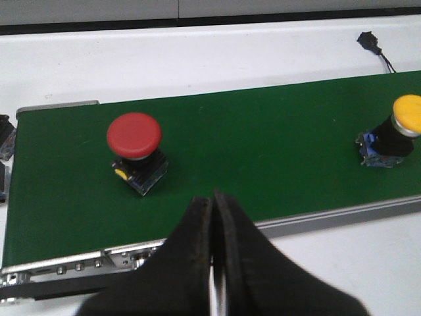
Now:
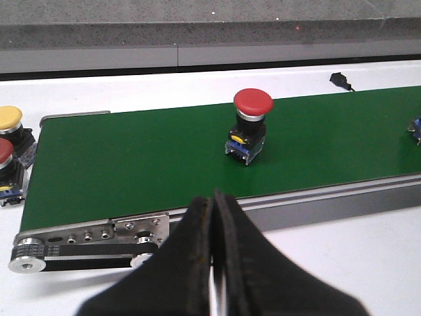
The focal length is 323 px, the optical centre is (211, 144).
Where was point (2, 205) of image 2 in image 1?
out of view
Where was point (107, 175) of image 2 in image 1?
[98, 190]
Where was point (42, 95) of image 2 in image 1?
[20, 57]
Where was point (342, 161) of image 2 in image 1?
[367, 172]
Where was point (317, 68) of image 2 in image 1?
[345, 22]
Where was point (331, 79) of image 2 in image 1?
[359, 40]
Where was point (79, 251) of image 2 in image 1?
[70, 286]
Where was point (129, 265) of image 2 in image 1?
hidden
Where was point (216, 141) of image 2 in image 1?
[223, 143]
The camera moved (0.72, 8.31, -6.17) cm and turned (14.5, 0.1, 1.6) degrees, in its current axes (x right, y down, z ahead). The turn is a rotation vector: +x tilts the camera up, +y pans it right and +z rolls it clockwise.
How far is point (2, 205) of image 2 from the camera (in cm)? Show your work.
Same point in image 1: out of view, so can't triangulate
Depth by eye ~ 37.1 cm
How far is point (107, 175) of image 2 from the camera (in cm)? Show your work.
Same point in image 1: (98, 190)
Lens distortion: small
Without the rotation = (98, 190) rotated by (-14.5, -0.1, -1.6) degrees = (92, 282)
Disparity in y = 282 - 175 = 107 px
Pixels from centre = 282 - 144 = 138 px
Depth = (focal length * move down - pixels from centre * move ahead) / disparity = (323 * 8.31 - 138 * (-6.17)) / 107 = (2684.13 - (-851.46)) / 107 = 3535.59 / 107 = 33.0 cm
